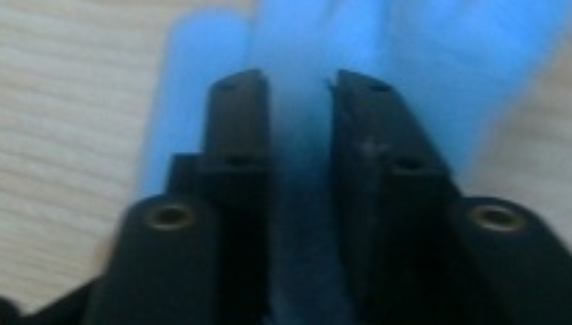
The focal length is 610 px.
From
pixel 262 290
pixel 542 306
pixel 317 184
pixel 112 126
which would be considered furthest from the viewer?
pixel 112 126

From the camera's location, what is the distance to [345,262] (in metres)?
0.090

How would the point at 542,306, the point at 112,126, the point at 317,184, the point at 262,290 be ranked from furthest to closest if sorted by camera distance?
the point at 112,126
the point at 317,184
the point at 262,290
the point at 542,306

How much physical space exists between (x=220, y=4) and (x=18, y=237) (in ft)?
0.237

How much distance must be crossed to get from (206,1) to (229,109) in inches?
2.69

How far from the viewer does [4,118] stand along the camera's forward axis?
0.447 feet

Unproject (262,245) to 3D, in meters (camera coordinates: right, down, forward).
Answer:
(-0.003, 0.010, 0.078)

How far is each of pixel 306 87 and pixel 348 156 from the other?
30 millimetres

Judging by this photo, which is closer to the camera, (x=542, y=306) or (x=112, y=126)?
(x=542, y=306)

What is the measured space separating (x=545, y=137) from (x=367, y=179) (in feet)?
0.217

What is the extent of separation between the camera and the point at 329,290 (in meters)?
0.096

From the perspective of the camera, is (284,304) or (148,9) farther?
(148,9)

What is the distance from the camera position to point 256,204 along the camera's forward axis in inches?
3.02

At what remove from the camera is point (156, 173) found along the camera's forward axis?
0.398 ft

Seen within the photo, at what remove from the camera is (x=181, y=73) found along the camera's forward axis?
0.129 metres

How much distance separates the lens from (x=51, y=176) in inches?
5.12

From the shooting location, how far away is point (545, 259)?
6.6cm

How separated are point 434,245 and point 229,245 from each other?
2.5 cm

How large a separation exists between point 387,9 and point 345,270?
0.061m

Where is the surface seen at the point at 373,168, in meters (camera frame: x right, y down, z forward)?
(0.011, 0.001, 0.078)

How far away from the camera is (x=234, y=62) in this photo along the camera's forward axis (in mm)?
125

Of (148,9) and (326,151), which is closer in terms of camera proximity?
(326,151)

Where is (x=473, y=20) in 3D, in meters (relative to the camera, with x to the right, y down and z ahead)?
(0.036, -0.028, 0.119)
